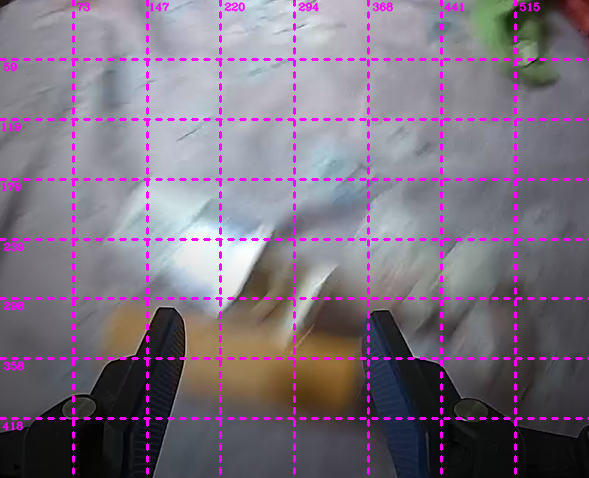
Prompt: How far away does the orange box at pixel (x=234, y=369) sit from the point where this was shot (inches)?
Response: 6.1

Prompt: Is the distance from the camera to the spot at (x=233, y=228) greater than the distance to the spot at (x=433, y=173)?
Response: no

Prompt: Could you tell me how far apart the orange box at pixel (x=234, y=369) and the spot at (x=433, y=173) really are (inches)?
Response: 5.2

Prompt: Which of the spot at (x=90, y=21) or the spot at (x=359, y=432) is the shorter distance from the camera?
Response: spot at (x=359, y=432)

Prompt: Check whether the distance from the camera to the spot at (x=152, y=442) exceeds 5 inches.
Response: no

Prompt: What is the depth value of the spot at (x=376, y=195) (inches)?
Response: 8.7

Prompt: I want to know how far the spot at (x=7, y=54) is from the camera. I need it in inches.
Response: 14.9

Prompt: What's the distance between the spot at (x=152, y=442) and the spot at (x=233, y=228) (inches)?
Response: 4.4

